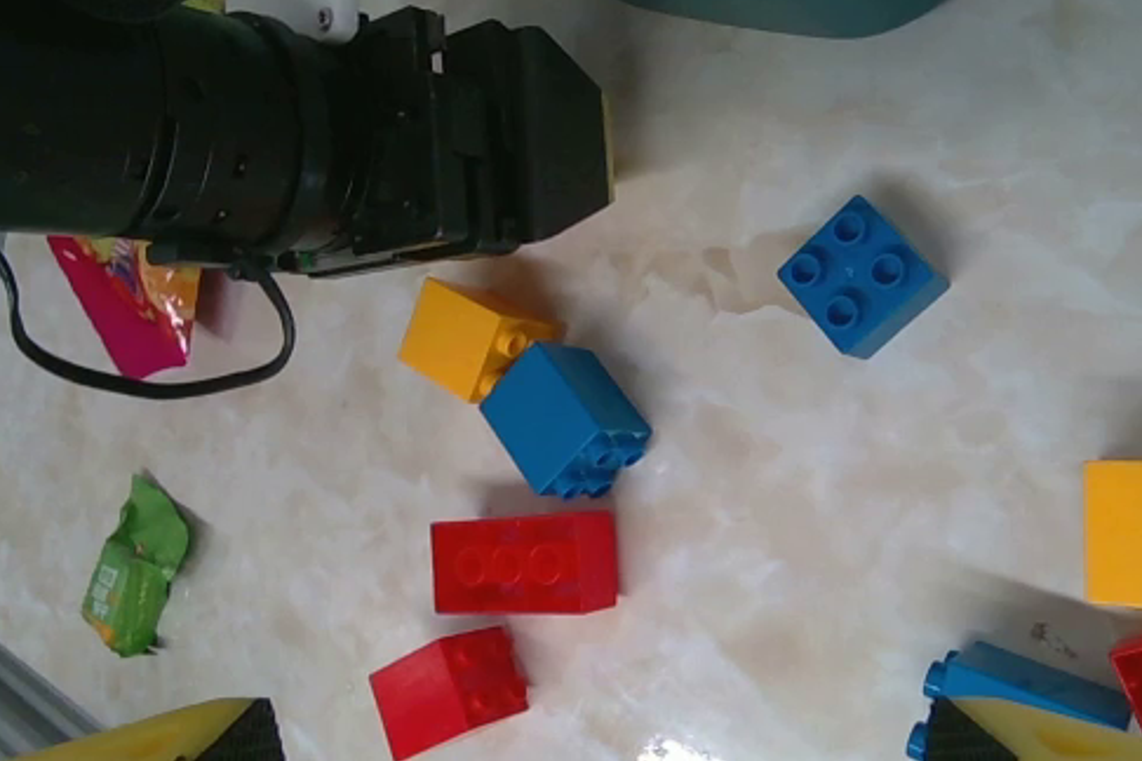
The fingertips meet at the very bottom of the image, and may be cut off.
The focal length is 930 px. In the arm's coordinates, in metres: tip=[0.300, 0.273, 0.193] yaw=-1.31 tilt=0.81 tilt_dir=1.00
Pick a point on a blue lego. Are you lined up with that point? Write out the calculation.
Blue lego: at (565, 414)
Where the gripper would land, going straight down: (1000, 592)
Offset right in the picture ≈ -0.116 m
Offset up in the picture ≈ 0.051 m
Picture right, in the arm's axes = (cos(yaw), sin(yaw)) = (cos(-1.31), sin(-1.31)) = (0.258, -0.966)
Picture up, in the arm's axes = (-sin(yaw), cos(yaw)) = (0.966, 0.258)
Move = offset right · picture right + offset up · picture up = -0.116 · (0.258, -0.966) + 0.051 · (0.966, 0.258) = (0.019, 0.125) m
New position = tip + move = (0.300, 0.273) + (0.019, 0.125) = (0.319, 0.398) m
Length of the move = √(0.019² + 0.125²) = 0.126 m
Lined up (within 0.02 m)? 0.126 ≥ 0.02, so no
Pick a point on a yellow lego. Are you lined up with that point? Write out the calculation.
Yellow lego: at (473, 334)
Where the gripper would land, going straight down: (1000, 592)
Offset right in the picture ≈ -0.153 m
Offset up in the picture ≈ 0.079 m
Picture right, in the arm's axes = (cos(yaw), sin(yaw)) = (cos(-1.31), sin(-1.31)) = (0.258, -0.966)
Picture up, in the arm's axes = (-sin(yaw), cos(yaw)) = (0.966, 0.258)
Move = offset right · picture right + offset up · picture up = -0.153 · (0.258, -0.966) + 0.079 · (0.966, 0.258) = (0.037, 0.168) m
New position = tip + move = (0.300, 0.273) + (0.037, 0.168) = (0.337, 0.441) m
Length of the move = √(0.037² + 0.168²) = 0.172 m
Lined up (within 0.02 m)? 0.172 ≥ 0.02, so no
